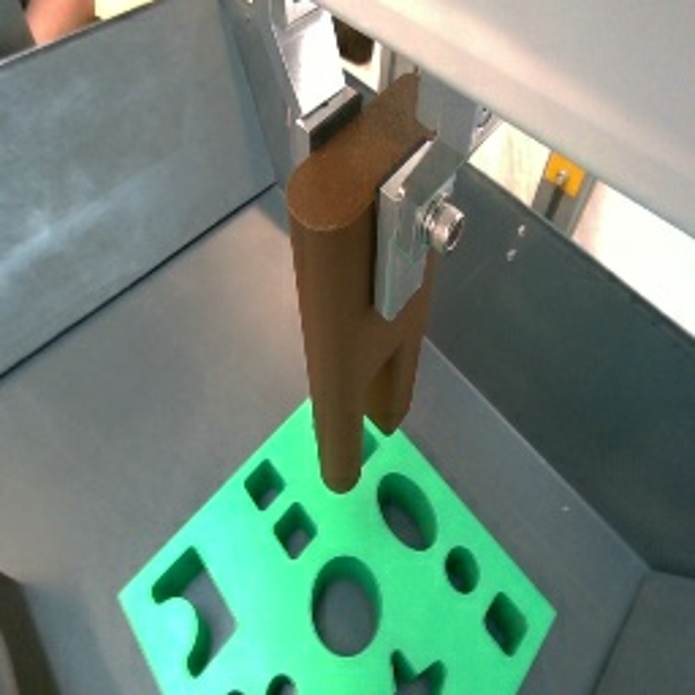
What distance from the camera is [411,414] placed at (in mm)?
442

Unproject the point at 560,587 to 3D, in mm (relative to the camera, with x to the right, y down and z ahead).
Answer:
(195, 159, 370)

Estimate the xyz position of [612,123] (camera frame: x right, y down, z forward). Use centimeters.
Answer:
(4.1, -2.5, 6.3)

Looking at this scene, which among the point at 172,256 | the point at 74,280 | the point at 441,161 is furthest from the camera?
the point at 172,256

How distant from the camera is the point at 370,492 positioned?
351 millimetres

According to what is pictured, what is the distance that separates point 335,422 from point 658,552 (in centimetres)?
36.0

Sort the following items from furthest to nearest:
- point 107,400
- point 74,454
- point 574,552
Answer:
point 107,400 > point 74,454 > point 574,552

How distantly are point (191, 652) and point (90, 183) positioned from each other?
385 mm

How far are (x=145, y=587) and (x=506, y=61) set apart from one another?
34.3cm

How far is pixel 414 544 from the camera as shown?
1.244 feet

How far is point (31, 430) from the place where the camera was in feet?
1.372

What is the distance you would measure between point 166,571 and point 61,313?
0.279 meters

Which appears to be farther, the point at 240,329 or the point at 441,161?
the point at 240,329

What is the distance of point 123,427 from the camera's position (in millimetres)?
424

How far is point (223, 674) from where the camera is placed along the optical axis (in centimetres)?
28.9

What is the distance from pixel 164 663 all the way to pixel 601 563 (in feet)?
1.213

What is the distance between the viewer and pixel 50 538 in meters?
0.373

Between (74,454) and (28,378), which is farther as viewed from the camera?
(28,378)

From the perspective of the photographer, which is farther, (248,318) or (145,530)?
(248,318)

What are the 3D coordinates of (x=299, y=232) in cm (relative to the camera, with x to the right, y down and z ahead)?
(-1.1, -2.3, 11.5)

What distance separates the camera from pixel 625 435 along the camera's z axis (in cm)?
35.8

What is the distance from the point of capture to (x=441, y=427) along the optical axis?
0.436 m

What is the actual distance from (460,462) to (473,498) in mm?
29
